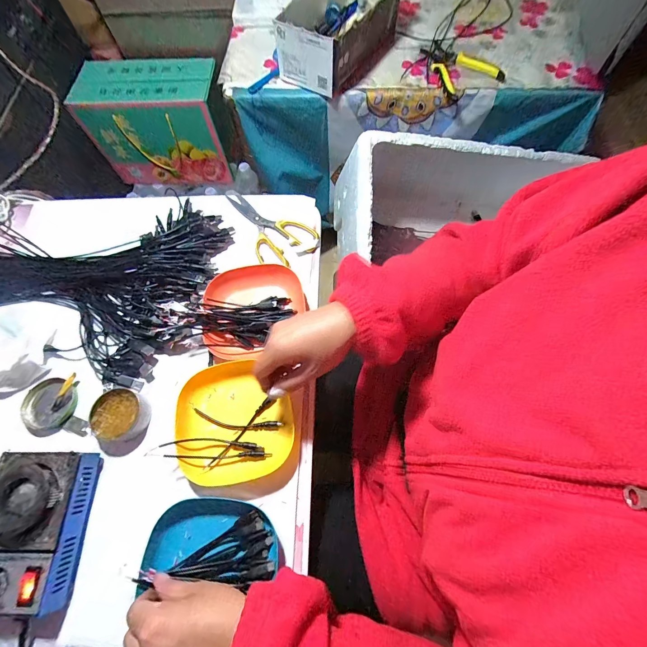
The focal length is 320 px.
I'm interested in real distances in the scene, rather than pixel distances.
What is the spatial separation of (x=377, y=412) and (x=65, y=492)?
1.222 feet

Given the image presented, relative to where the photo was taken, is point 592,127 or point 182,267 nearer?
point 182,267

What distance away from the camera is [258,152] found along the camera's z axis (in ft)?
2.418

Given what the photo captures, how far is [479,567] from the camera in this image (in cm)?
22.5

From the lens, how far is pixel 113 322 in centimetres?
45.2

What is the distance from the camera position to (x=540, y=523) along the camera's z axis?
0.668 feet

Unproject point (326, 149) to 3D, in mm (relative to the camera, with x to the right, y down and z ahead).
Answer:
(7, -403, 741)

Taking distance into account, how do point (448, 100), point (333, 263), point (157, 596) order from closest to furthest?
1. point (157, 596)
2. point (448, 100)
3. point (333, 263)

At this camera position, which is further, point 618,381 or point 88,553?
point 88,553

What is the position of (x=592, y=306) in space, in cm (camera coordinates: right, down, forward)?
(17.8, -1.2, 21.2)

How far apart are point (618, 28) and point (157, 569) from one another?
1.832 meters

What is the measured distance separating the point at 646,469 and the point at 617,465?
0.043ft

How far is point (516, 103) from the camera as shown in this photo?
622 mm

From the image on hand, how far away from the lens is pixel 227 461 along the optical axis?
1.265 ft

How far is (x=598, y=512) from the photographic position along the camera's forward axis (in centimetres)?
18.0

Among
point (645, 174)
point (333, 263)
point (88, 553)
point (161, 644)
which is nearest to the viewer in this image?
point (645, 174)

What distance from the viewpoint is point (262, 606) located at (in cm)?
27.4

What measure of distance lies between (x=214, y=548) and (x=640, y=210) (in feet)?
1.566

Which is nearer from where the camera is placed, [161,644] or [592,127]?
[161,644]

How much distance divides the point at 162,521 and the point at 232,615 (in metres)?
0.130

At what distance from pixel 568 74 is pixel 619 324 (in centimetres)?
69.9

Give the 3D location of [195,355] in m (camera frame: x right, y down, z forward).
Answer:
(-0.177, 0.044, 0.441)

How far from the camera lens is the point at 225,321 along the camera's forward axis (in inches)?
16.96
